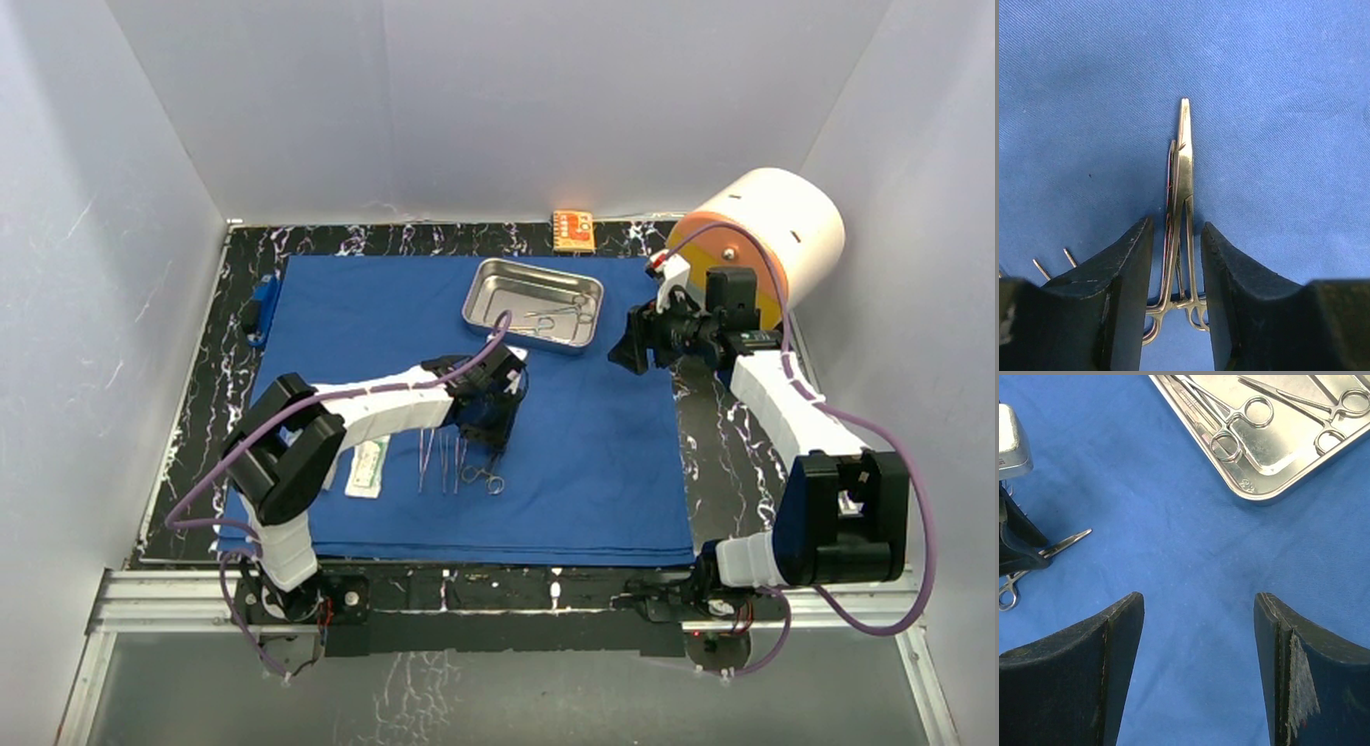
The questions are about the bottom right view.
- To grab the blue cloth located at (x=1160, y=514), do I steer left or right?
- left
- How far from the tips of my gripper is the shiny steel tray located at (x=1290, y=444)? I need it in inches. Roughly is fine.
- The gap is 8in.
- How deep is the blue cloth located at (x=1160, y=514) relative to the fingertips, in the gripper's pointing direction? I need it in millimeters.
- It's 148mm.
